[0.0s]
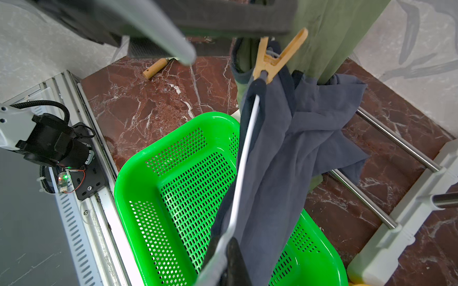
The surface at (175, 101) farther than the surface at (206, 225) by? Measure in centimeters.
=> 12.8 centimetres
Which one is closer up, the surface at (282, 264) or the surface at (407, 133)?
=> The surface at (282, 264)
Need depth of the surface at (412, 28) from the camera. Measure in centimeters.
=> 42.4 centimetres
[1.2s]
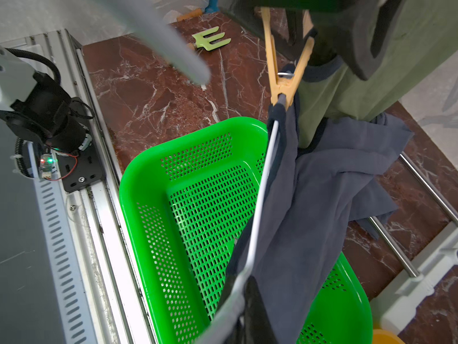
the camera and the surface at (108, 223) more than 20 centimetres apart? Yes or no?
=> Yes
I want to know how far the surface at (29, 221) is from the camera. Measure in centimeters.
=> 36.6 centimetres
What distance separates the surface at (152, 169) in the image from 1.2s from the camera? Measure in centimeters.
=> 33.1 centimetres
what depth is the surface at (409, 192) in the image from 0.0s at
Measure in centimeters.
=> 38.3 centimetres
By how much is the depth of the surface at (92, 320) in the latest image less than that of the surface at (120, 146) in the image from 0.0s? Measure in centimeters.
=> 13.1 centimetres
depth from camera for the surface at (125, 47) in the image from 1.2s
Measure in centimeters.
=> 51.6 centimetres
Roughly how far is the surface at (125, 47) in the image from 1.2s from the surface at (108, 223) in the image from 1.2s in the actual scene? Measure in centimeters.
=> 41.8 centimetres
